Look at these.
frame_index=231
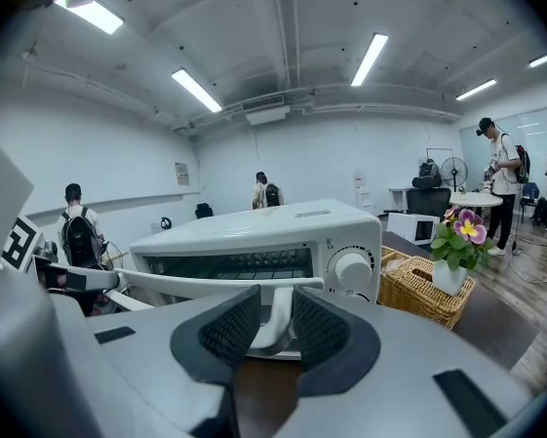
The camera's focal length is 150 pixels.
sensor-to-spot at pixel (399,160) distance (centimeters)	284
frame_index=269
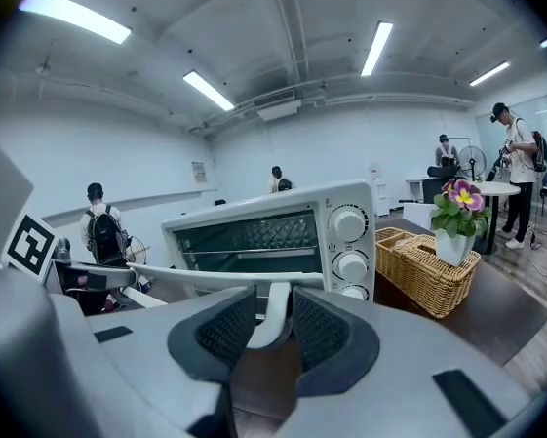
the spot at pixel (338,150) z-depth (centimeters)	309
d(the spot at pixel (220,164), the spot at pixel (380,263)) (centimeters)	440
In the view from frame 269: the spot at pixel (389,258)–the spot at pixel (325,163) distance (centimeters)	340
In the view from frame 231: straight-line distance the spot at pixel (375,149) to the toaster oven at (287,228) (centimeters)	406
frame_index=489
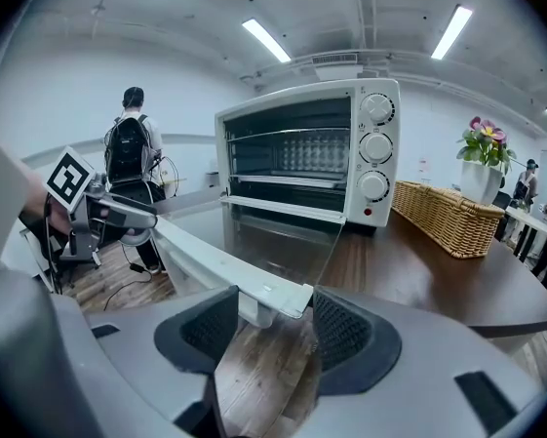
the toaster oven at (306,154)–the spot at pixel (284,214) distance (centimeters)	27
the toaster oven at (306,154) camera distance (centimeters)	49
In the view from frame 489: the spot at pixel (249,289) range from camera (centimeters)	10
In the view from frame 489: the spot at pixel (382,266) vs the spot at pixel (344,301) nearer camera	spot at pixel (344,301)
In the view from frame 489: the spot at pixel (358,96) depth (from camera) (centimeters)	17
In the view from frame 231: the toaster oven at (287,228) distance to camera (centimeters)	16
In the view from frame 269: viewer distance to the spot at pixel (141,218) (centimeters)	205
